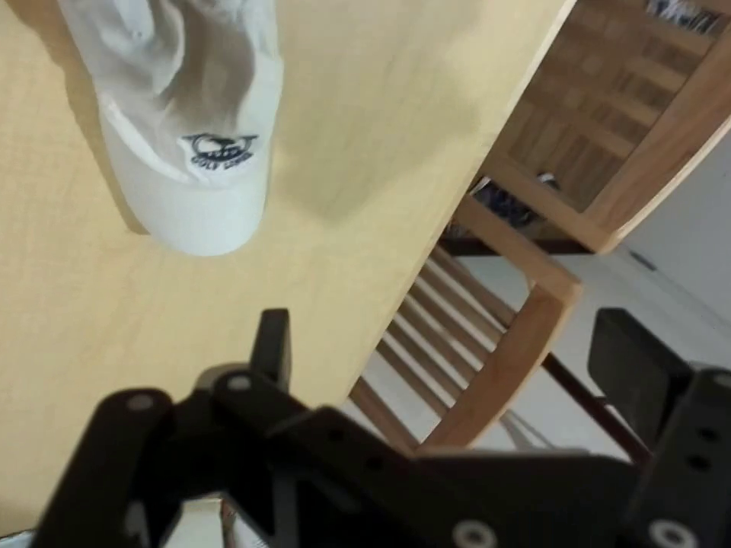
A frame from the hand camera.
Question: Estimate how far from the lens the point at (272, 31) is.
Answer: Approx. 32.8 cm.

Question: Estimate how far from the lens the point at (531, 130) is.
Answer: Approx. 78.3 cm.

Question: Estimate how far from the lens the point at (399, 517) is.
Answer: Approx. 7.2 cm.

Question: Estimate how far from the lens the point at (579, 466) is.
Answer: Approx. 9.6 cm.

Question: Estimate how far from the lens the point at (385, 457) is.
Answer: Approx. 8.7 cm.

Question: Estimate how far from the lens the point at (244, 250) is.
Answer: Approx. 52.4 cm.

